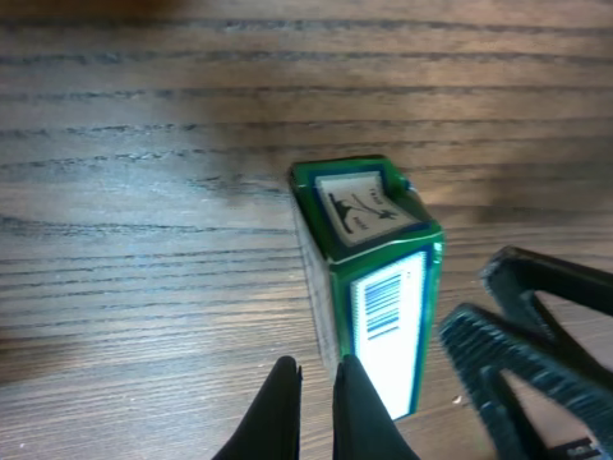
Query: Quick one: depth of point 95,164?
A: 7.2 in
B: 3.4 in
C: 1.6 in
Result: B
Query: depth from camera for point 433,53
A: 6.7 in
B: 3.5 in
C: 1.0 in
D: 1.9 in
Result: B
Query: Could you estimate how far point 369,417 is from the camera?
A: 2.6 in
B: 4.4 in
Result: A
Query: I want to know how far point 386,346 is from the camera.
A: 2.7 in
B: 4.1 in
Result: B
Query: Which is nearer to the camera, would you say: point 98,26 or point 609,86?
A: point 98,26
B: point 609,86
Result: A
